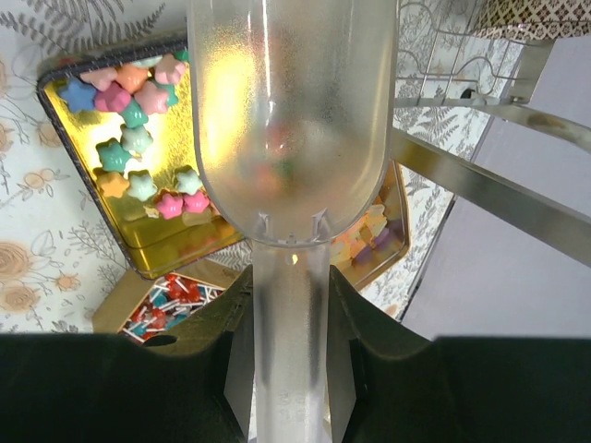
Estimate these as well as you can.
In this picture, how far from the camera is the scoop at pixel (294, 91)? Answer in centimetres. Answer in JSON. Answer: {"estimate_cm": 9.3}
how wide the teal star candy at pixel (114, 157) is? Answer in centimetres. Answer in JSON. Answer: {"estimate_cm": 1.9}
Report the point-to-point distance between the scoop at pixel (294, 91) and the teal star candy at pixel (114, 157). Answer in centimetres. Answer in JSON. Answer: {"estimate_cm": 22.9}
